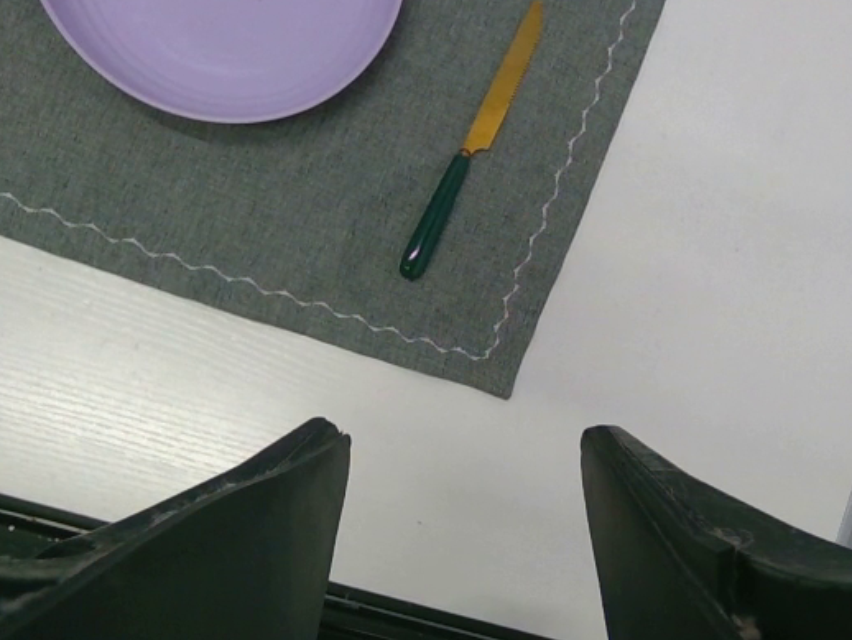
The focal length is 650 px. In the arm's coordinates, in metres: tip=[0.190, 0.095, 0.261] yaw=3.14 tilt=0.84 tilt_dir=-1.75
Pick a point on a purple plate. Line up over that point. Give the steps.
Purple plate: at (237, 43)
Where the gripper would land: (390, 363)
Offset right in the picture ≈ -0.088 m
Offset up in the picture ≈ 0.186 m
Picture right, in the arm's axes = (cos(yaw), sin(yaw)) = (cos(3.14), sin(3.14)) = (-1.000, 0.002)
Picture up, in the arm's axes = (-sin(yaw), cos(yaw)) = (-0.002, -1.000)
Move = offset right × picture right + offset up × picture up = -0.088 × (-1.000, 0.002) + 0.186 × (-0.002, -1.000) = (0.088, -0.186) m
Goal = tip + move = (0.190, 0.095) + (0.088, -0.186) = (0.278, -0.091) m
Distance to move = √(0.088² + (-0.186)²) = 0.206 m
Already lined up (within 0.02 m)? 0.206 ≥ 0.02, so no
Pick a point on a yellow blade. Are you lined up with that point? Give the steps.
Yellow blade: at (507, 78)
Where the gripper would land: (390, 363)
Offset right in the picture ≈ 0.073 m
Offset up in the picture ≈ 0.179 m
Picture right, in the arm's axes = (cos(yaw), sin(yaw)) = (cos(3.14), sin(3.14)) = (-1.000, 0.002)
Picture up, in the arm's axes = (-sin(yaw), cos(yaw)) = (-0.002, -1.000)
Move = offset right × picture right + offset up × picture up = 0.073 × (-1.000, 0.002) + 0.179 × (-0.002, -1.000) = (-0.073, -0.179) m
Goal = tip + move = (0.190, 0.095) + (-0.073, -0.179) = (0.117, -0.084) m
Distance to move = √((-0.073)² + (-0.179)²) = 0.193 m
Lined up (within 0.02 m)? 0.193 ≥ 0.02, so no
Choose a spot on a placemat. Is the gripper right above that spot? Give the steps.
Placemat: at (277, 224)
Where the gripper would land: (390, 363)
Offset right in the picture ≈ -0.067 m
Offset up in the picture ≈ 0.084 m
Picture right, in the arm's axes = (cos(yaw), sin(yaw)) = (cos(3.14), sin(3.14)) = (-1.000, 0.002)
Picture up, in the arm's axes = (-sin(yaw), cos(yaw)) = (-0.002, -1.000)
Move = offset right × picture right + offset up × picture up = -0.067 × (-1.000, 0.002) + 0.084 × (-0.002, -1.000) = (0.067, -0.084) m
Goal = tip + move = (0.190, 0.095) + (0.067, -0.084) = (0.257, 0.011) m
Distance to move = √(0.067² + (-0.084)²) = 0.107 m
Lined up (within 0.02 m)? 0.107 ≥ 0.02, so no
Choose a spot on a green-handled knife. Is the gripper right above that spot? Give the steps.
Green-handled knife: at (420, 249)
Where the gripper would land: (390, 363)
Offset right in the picture ≈ 0.017 m
Offset up in the picture ≈ 0.070 m
Picture right, in the arm's axes = (cos(yaw), sin(yaw)) = (cos(3.14), sin(3.14)) = (-1.000, 0.002)
Picture up, in the arm's axes = (-sin(yaw), cos(yaw)) = (-0.002, -1.000)
Move = offset right × picture right + offset up × picture up = 0.017 × (-1.000, 0.002) + 0.070 × (-0.002, -1.000) = (-0.017, -0.070) m
Goal = tip + move = (0.190, 0.095) + (-0.017, -0.070) = (0.173, 0.025) m
Distance to move = √((-0.017)² + (-0.070)²) = 0.072 m
Lined up (within 0.02 m)? 0.072 ≥ 0.02, so no
